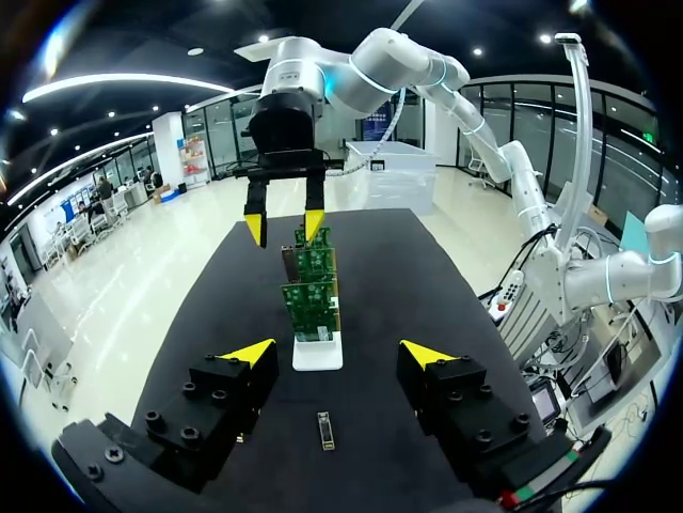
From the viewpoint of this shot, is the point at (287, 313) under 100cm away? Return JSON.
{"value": true}
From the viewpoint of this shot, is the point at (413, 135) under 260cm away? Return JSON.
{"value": false}
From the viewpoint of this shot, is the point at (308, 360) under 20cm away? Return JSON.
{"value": false}
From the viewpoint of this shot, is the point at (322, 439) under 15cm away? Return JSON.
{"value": false}
